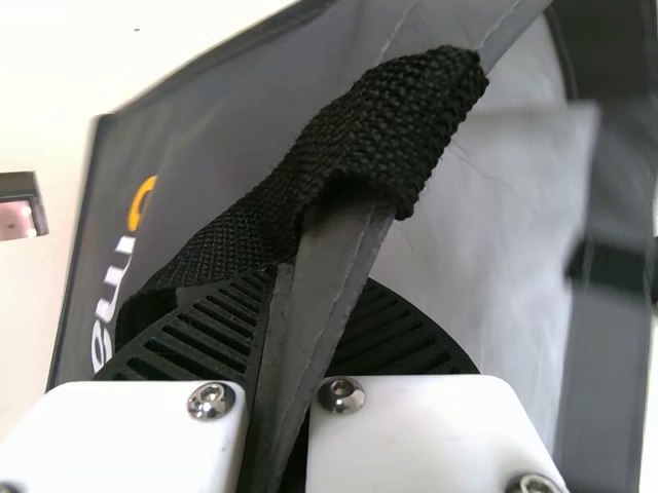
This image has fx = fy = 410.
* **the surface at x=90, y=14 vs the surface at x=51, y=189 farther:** the surface at x=90, y=14
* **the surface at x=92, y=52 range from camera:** 18.9 inches
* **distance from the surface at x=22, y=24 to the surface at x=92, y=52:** 2.6 inches
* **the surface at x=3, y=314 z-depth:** 14.7 inches
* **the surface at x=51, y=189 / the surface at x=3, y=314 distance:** 5.3 inches
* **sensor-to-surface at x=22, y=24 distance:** 17.2 inches
